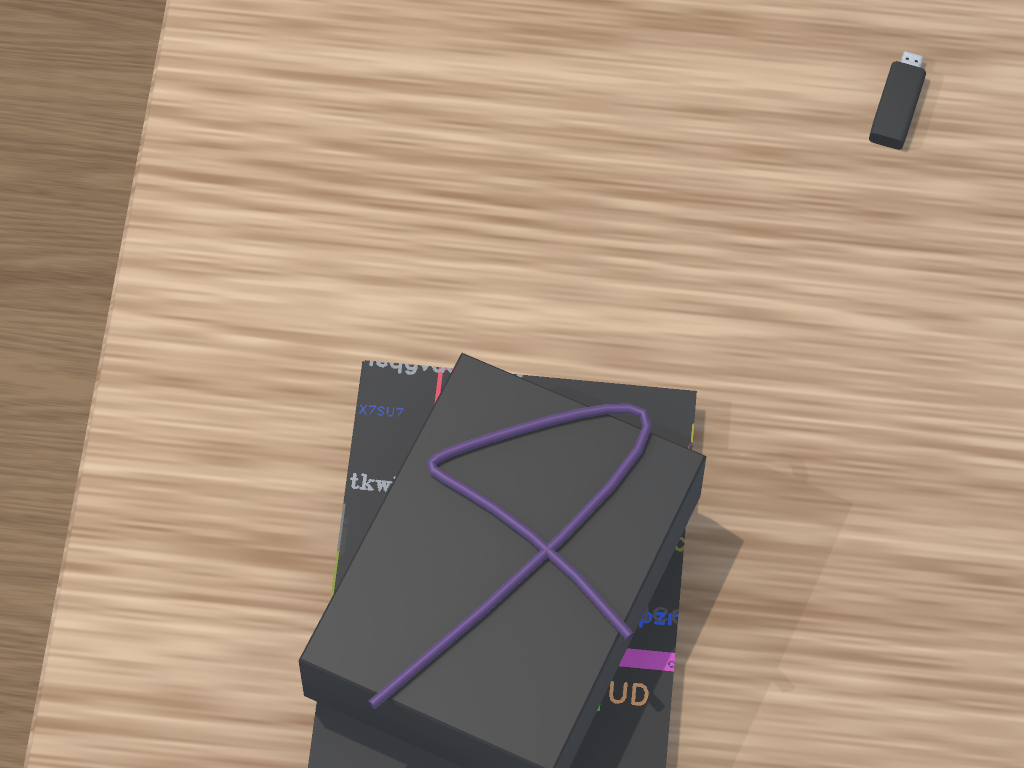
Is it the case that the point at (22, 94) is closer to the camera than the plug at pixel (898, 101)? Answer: nope
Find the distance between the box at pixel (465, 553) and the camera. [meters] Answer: 1.09 meters
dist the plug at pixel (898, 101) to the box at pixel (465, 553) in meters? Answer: 0.27 meters
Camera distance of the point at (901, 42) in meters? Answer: 1.24 meters
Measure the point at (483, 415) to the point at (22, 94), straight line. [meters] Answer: 1.03 meters
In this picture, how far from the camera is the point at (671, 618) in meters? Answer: 1.12 meters
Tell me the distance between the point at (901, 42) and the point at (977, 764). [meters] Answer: 0.30 meters
